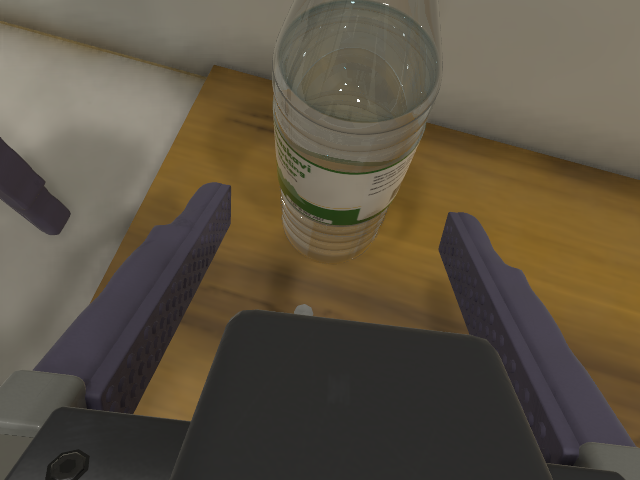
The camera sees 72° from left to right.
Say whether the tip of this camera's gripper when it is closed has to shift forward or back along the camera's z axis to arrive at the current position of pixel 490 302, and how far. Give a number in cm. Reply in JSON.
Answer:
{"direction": "back", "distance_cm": 5.2}

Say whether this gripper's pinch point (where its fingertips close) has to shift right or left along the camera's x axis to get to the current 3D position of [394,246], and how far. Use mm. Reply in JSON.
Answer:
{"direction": "right", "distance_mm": 41}

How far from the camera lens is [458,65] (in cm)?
27.3

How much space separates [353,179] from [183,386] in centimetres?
15.3

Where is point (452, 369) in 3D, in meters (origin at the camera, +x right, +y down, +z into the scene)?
(0.014, 0.013, 0.045)

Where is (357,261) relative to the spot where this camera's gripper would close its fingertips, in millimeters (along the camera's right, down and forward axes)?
(17, 22, 110)

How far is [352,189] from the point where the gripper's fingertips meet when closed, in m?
0.02

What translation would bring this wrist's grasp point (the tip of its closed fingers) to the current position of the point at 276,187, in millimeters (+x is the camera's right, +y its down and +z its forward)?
(-36, -27, 128)

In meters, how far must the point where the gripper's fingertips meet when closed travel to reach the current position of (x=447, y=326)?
0.13

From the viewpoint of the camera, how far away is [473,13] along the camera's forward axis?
0.24 meters

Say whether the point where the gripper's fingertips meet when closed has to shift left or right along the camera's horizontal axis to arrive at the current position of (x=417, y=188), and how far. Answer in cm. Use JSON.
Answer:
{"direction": "right", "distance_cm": 6.0}

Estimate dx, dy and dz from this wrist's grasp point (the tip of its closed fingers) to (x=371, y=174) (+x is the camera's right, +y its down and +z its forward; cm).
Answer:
(1.4, -1.8, 0.7)

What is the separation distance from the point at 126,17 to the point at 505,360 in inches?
13.36

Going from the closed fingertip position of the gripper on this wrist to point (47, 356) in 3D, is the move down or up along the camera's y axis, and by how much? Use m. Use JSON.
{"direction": "down", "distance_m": 0.030}

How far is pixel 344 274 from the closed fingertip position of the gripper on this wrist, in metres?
0.11

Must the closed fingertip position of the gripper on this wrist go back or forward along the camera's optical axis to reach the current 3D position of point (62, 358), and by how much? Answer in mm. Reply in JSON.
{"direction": "back", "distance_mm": 87}

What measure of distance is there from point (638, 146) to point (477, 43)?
0.436ft

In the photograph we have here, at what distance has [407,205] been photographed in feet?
0.97

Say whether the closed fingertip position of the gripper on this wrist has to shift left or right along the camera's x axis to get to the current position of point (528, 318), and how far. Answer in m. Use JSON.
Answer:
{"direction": "right", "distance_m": 0.045}

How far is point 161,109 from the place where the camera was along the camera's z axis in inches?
13.30
